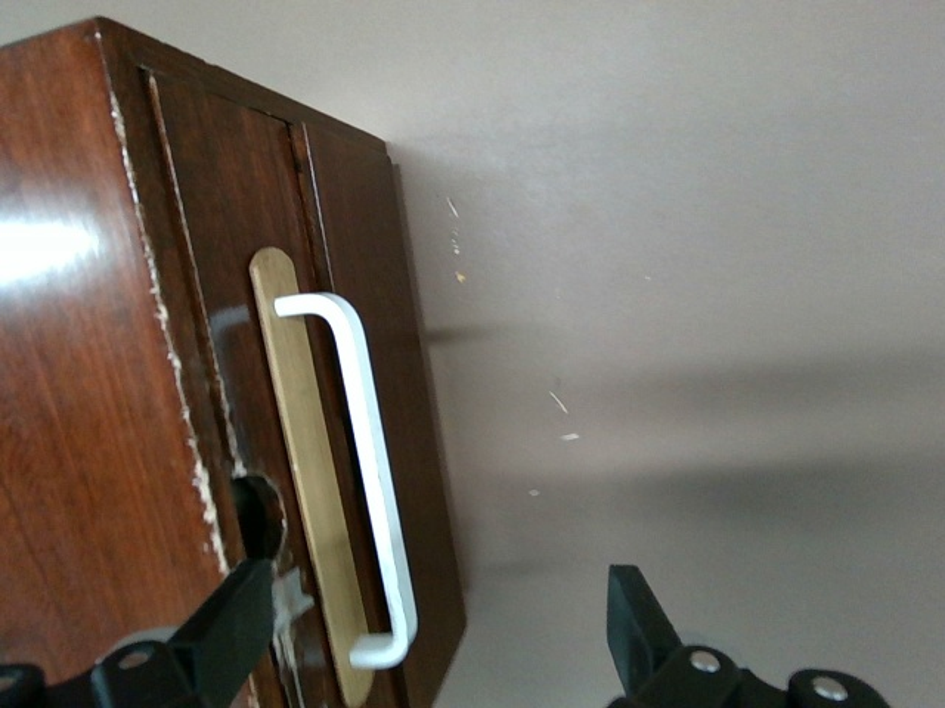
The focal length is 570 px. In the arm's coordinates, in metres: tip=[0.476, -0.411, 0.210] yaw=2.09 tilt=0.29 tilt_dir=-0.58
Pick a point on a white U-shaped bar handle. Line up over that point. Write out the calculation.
White U-shaped bar handle: at (375, 649)
Where the gripper would land: (546, 385)
Offset right in the picture ≈ -0.051 m
Offset up in the picture ≈ -0.080 m
Picture right, in the arm's axes = (cos(yaw), sin(yaw)) = (cos(2.09), sin(2.09)) = (-0.496, 0.868)
Picture up, in the arm's axes = (-sin(yaw), cos(yaw)) = (-0.868, -0.496)
Move = offset right × picture right + offset up × picture up = -0.051 × (-0.496, 0.868) + (-0.080) × (-0.868, -0.496) = (0.095, -0.005) m
New position = tip + move = (0.476, -0.411) + (0.095, -0.005) = (0.571, -0.416) m
Distance to move = √(0.095² + (-0.005)²) = 0.095 m
Lined up before the move (within 0.02 m)? 0.095 ≥ 0.02, so no
